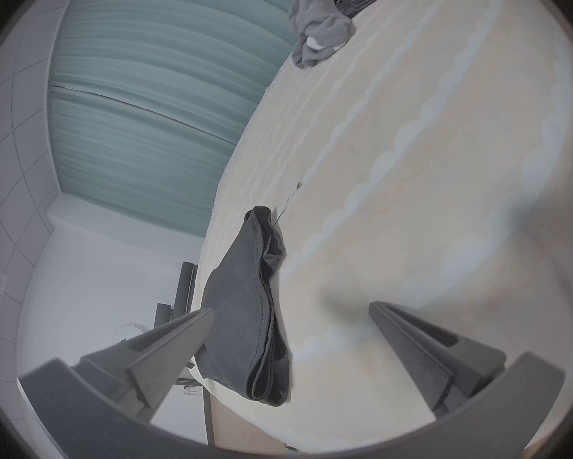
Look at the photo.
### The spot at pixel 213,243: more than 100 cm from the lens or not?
Nope

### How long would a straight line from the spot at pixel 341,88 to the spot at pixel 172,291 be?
Around 281.5 cm, point to point.

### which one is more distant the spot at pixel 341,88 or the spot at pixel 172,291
I think the spot at pixel 172,291.

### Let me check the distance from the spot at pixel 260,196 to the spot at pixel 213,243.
I get 40.4 cm.

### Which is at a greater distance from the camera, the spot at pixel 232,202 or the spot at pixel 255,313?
I'd go with the spot at pixel 232,202.

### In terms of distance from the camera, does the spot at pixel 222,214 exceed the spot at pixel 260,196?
Yep

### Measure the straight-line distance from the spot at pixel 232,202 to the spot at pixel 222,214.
The distance is about 14.8 cm.

